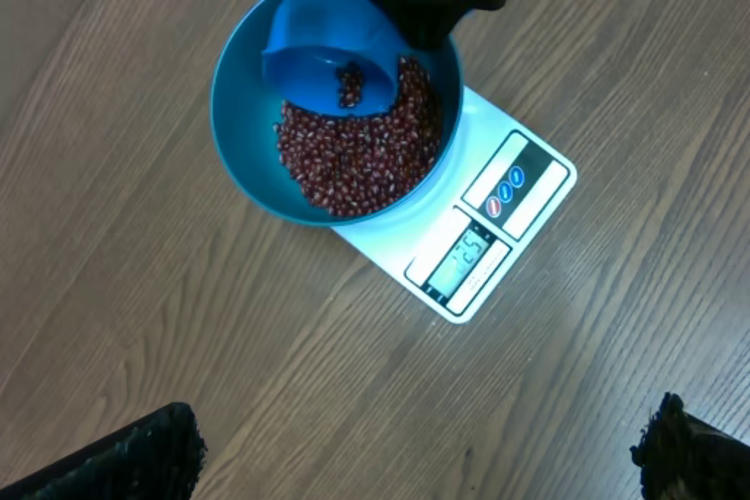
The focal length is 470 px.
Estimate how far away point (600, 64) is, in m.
0.37
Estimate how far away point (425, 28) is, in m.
0.24
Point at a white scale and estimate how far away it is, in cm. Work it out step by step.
Location: (447, 242)
Endpoints: (397, 281), (520, 126)
Span in the image = sqrt((520 - 397)^2 + (281 - 126)^2) = 198 px
Real span ≈ 15.1 cm
Distance = focal length * real span / span in the image = 470 * 15.1 / 198 = 35.8 cm
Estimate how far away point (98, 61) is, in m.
0.44
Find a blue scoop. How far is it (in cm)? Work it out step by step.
Location: (331, 34)
Endpoints: (262, 58), (396, 58)
Span in the image = 396 - 262 = 134 px
Real span ≈ 8.0 cm
Distance = focal length * real span / span in the image = 470 * 8.0 / 134 = 28.1 cm
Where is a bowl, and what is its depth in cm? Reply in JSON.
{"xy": [243, 96], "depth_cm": 33.1}
